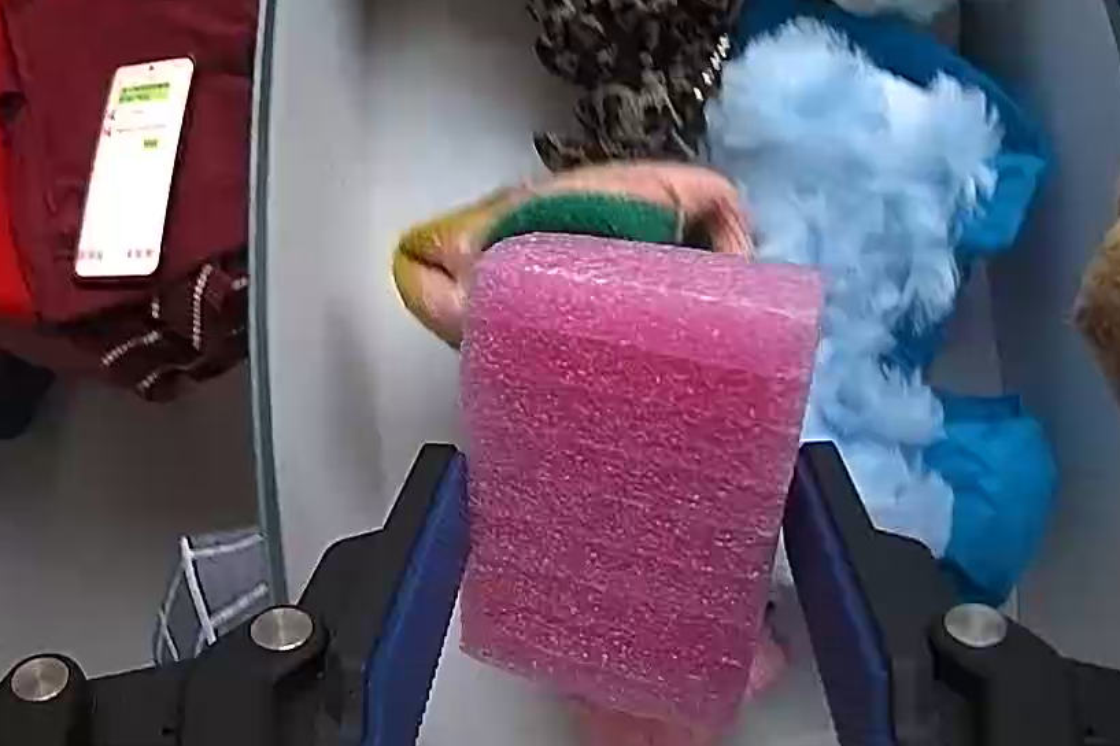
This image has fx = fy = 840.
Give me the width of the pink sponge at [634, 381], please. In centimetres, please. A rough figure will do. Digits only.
4
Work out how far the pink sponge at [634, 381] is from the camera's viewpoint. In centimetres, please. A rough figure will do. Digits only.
10
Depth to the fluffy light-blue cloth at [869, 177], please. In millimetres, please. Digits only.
185
